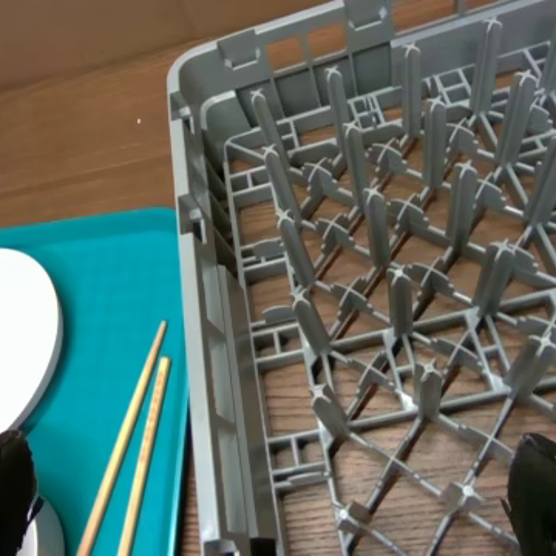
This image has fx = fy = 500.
Camera distance of the grey rack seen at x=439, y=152 (metres)? Answer in a sentence. Answer: The z-distance from the camera to the grey rack is 0.333 metres.
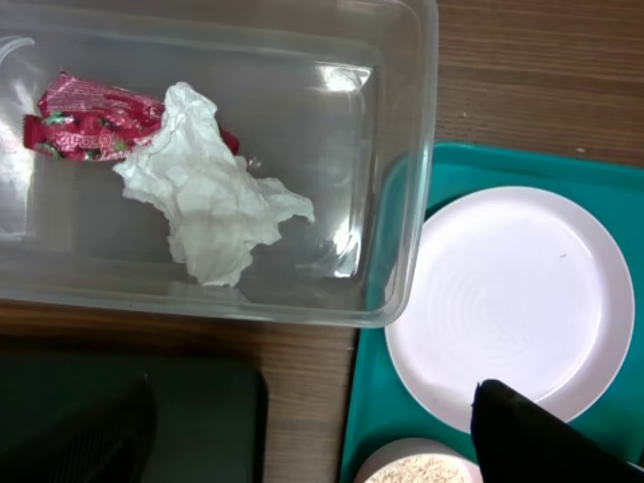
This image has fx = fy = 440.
Camera distance of the white napkin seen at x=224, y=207 (metres)? Answer in a sentence. Answer: The z-distance from the camera to the white napkin is 0.284 metres.
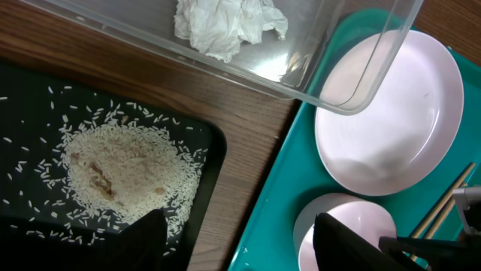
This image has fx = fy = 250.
Camera distance of the white napkin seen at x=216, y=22 (metres)? Answer in a sentence. Answer: The z-distance from the camera to the white napkin is 0.200 metres.
